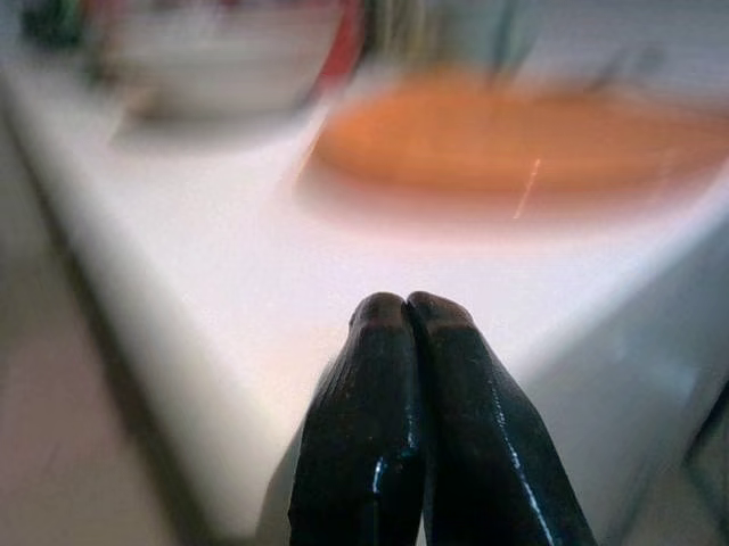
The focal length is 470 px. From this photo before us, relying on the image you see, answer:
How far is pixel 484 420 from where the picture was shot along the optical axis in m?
0.060

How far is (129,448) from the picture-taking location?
0.816 m

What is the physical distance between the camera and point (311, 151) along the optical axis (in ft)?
0.952

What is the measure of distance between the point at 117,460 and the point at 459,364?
3.097ft

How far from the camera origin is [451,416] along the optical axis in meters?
0.062

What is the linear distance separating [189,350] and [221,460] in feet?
0.132

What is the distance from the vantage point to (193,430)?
124 mm

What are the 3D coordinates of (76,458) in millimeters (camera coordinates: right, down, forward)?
(-545, 348, 850)

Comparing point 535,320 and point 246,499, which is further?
point 535,320

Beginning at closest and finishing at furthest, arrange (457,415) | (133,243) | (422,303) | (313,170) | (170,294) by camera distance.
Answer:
(457,415) < (422,303) < (170,294) < (133,243) < (313,170)

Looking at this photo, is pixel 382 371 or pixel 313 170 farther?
pixel 313 170

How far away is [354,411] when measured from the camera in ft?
0.201

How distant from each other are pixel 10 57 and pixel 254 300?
0.981 m

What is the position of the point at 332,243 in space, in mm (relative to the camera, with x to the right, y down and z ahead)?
(-15, -12, 191)

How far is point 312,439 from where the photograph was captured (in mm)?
61

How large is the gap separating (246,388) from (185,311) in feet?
0.163

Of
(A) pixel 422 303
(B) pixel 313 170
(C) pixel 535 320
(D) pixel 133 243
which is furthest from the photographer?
(B) pixel 313 170

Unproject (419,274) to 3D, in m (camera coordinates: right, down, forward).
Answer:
(0.019, 0.001, 0.167)

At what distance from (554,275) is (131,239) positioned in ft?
0.587

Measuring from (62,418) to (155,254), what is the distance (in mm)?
887

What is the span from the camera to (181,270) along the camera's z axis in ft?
0.590

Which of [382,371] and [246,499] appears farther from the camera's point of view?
[246,499]

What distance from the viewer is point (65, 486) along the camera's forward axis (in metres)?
0.852
